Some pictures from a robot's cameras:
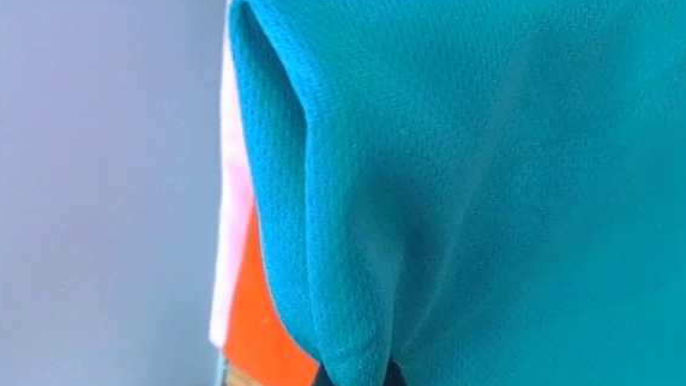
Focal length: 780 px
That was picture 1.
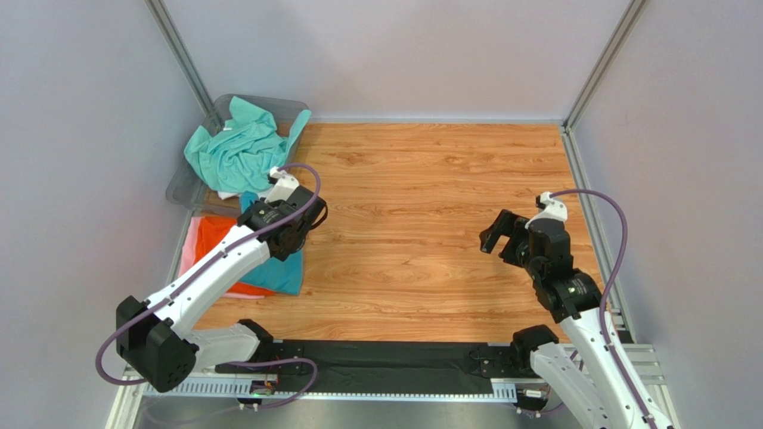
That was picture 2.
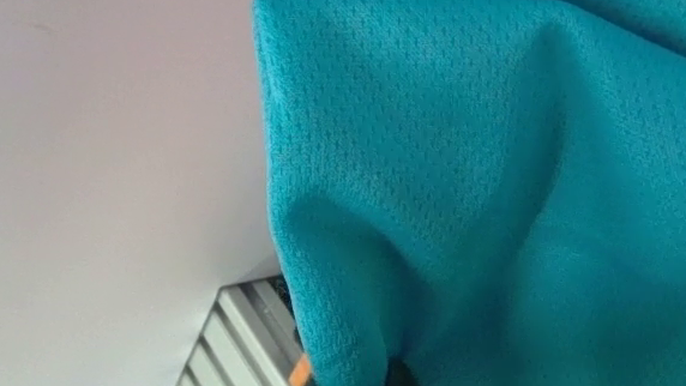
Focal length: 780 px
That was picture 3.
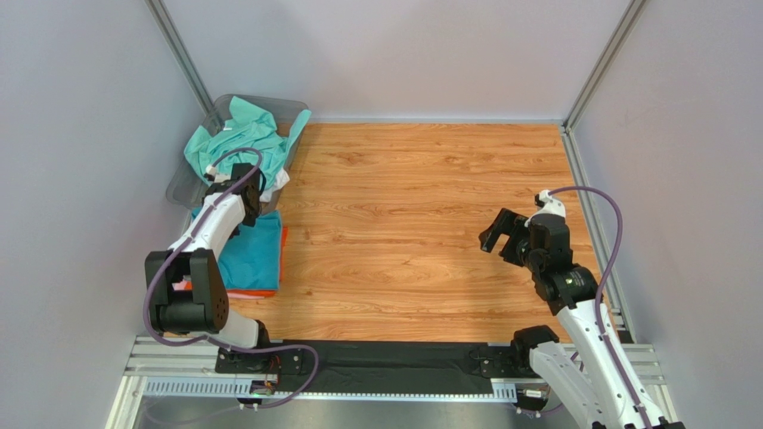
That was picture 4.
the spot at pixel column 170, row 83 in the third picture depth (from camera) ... 29 centimeters
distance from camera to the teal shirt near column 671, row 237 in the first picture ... 17 centimeters
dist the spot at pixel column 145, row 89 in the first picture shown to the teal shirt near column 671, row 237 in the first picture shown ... 34 centimeters
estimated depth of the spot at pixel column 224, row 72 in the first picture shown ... 47 centimeters
